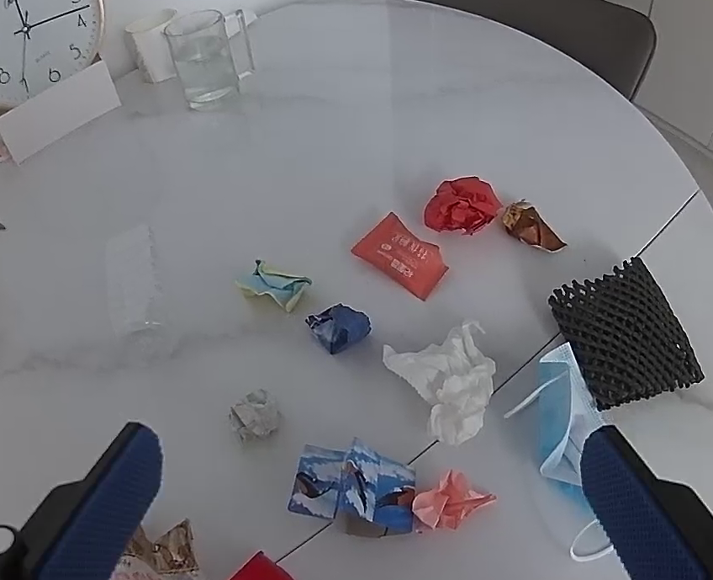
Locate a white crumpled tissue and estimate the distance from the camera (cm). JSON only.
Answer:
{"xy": [448, 377], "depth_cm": 37.4}

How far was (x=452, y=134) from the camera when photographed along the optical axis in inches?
23.22

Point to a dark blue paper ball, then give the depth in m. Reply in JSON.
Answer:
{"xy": [338, 328], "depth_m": 0.405}

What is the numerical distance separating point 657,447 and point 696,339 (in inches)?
4.73

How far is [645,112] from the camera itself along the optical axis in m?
1.806

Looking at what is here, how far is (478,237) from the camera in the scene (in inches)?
19.21

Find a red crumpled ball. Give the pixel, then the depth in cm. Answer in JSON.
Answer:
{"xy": [462, 204], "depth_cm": 44.9}

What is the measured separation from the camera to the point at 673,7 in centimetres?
142.5

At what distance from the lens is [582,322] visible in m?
0.388

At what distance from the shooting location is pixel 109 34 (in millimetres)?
720

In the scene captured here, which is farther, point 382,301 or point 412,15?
point 412,15

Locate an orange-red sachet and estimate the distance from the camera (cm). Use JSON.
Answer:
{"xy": [399, 252], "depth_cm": 45.6}

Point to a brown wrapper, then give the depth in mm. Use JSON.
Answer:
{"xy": [531, 226], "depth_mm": 468}

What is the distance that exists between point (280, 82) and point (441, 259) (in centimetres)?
40.8

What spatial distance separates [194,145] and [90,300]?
0.247m

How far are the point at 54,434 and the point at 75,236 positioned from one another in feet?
0.809

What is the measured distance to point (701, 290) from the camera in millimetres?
429

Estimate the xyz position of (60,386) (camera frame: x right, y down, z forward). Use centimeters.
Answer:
(-27.5, 8.9, 41.8)

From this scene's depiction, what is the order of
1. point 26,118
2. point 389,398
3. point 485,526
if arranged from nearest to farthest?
point 485,526 < point 389,398 < point 26,118

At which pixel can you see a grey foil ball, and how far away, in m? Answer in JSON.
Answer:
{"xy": [255, 414], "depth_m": 0.370}

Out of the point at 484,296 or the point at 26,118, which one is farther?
the point at 26,118

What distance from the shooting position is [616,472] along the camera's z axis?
0.300 feet

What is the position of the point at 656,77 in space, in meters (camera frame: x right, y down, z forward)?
(1.173, -0.838, 1.669)
